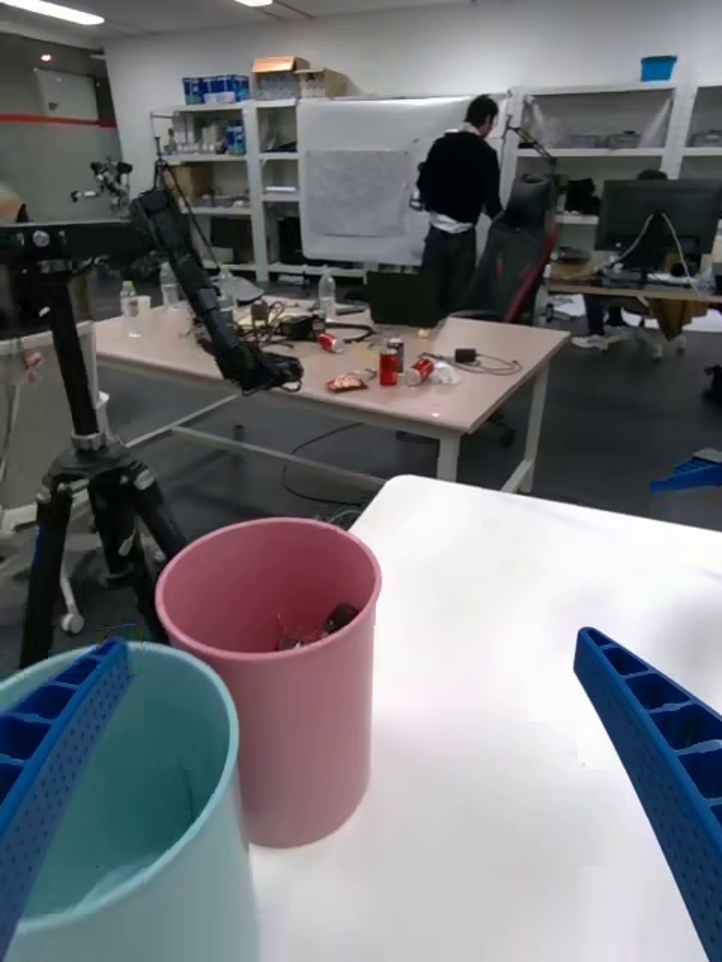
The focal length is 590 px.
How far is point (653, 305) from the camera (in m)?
4.285
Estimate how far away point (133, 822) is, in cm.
43.1
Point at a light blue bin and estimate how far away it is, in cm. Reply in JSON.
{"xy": [136, 842], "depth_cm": 43.9}
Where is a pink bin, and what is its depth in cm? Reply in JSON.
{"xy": [301, 722], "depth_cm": 40.7}
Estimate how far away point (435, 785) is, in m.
0.531
